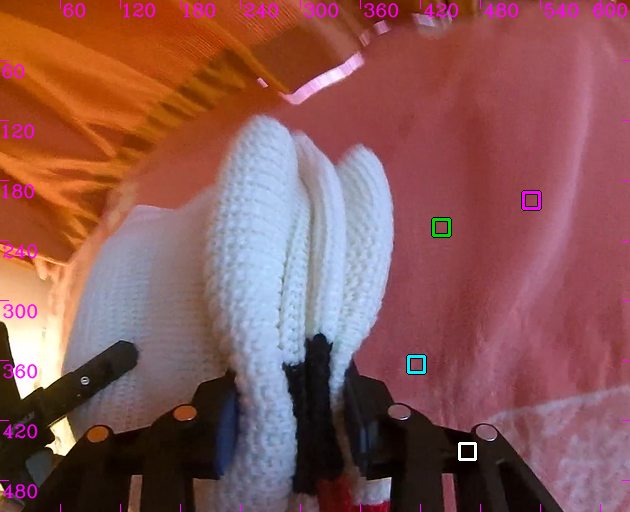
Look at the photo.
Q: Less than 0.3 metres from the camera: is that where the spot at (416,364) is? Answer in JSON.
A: {"answer": true}
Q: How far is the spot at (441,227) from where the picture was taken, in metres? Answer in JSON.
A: {"answer_m": 0.154}
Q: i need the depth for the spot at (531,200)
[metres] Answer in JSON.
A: {"answer_m": 0.129}
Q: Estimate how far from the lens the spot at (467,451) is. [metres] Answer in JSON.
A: {"answer_m": 0.062}
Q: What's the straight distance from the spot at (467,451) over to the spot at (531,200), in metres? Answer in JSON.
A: {"answer_m": 0.132}
